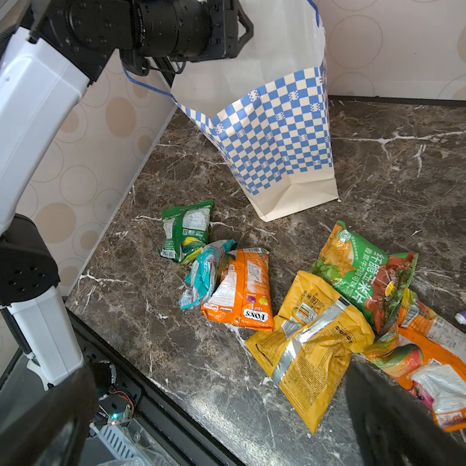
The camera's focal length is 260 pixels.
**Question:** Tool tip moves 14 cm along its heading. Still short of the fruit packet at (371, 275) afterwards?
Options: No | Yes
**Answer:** Yes

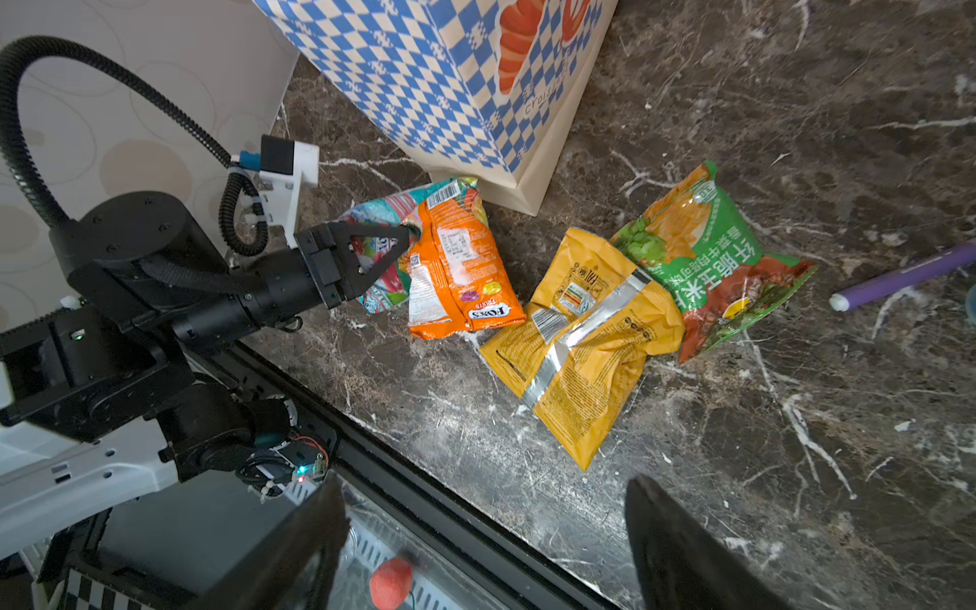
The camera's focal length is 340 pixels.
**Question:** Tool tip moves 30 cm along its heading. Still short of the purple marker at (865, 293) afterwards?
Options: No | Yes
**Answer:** No

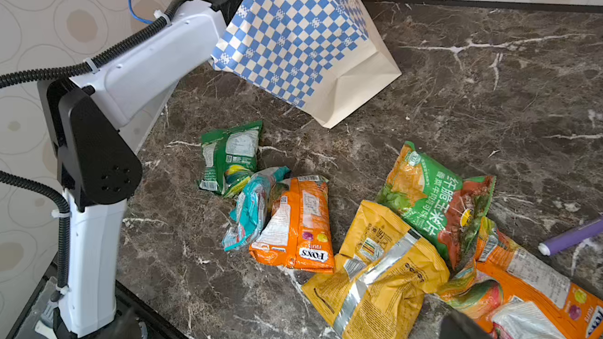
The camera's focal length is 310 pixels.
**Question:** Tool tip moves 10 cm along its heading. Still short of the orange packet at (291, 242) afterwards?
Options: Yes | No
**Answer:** Yes

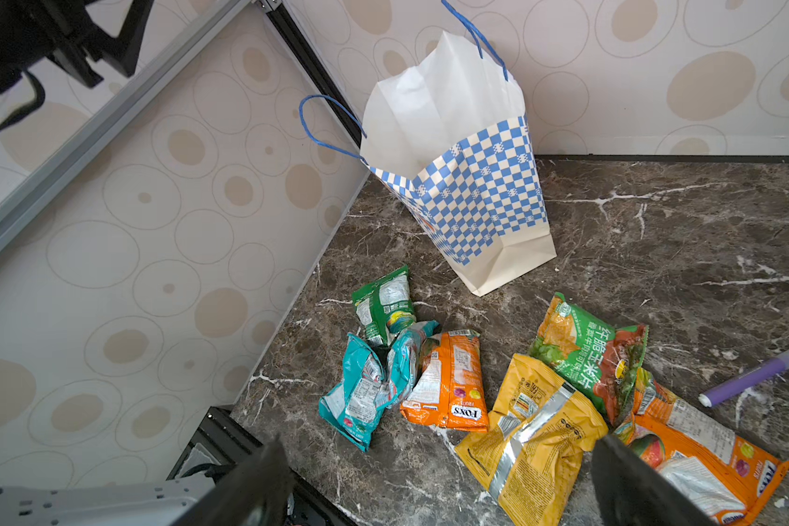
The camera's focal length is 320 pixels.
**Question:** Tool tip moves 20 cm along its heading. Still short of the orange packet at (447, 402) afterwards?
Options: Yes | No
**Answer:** Yes

